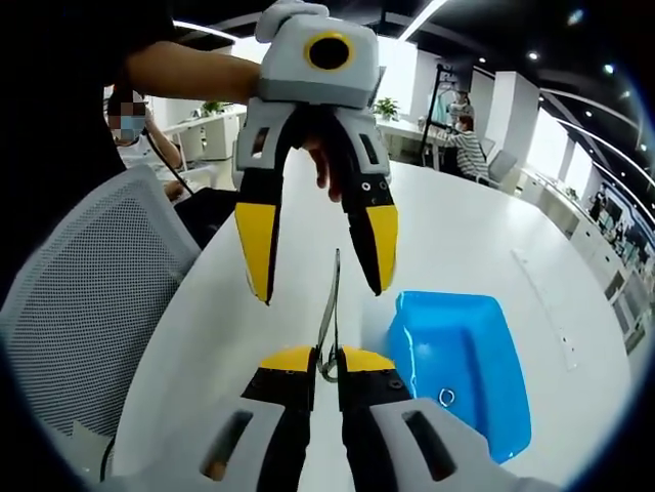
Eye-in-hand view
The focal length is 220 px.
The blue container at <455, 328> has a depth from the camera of 20.1 centimetres.
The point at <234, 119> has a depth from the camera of 274.4 centimetres.
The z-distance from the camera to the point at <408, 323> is 19.9 centimetres.
